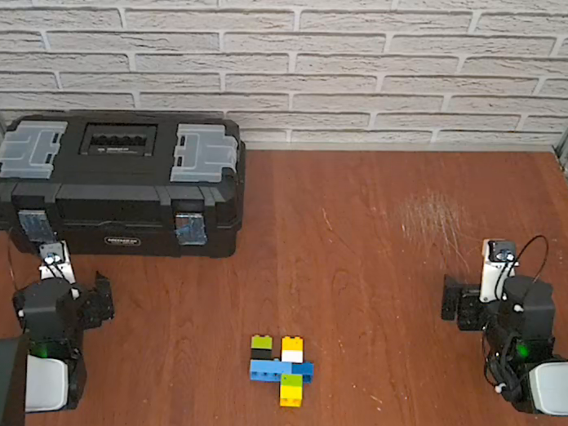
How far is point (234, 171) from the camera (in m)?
0.961
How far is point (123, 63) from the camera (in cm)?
112.3
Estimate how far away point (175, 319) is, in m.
0.982
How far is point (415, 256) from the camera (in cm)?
106.7
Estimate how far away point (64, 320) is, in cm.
72.4
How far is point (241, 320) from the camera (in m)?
0.981
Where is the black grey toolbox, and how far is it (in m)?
(60, 184), 0.921 m
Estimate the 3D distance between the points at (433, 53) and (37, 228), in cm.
77.1
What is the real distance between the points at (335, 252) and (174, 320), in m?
0.313
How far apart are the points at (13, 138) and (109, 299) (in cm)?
33.0
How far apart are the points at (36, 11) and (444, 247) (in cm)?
83.7
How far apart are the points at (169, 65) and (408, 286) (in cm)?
60.0
